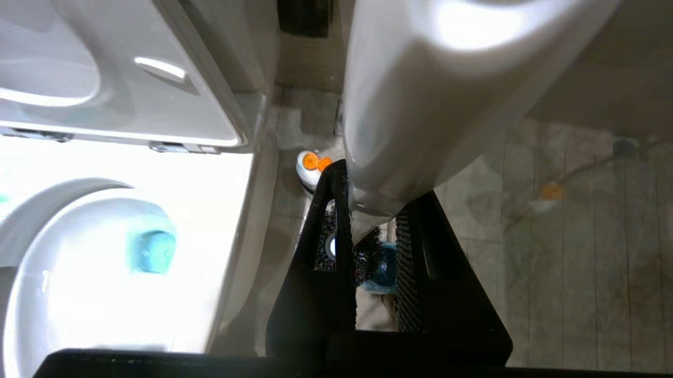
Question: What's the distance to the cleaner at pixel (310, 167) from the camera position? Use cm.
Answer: I'd estimate 64.1 centimeters.

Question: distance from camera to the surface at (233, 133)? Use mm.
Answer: That's 421 millimeters.

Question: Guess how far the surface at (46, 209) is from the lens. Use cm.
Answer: I'd say 50.2 centimeters.

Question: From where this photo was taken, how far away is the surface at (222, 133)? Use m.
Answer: About 0.423 meters.

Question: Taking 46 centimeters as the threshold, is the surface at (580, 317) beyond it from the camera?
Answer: yes

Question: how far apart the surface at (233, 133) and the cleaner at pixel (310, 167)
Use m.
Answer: Looks like 0.235 meters.

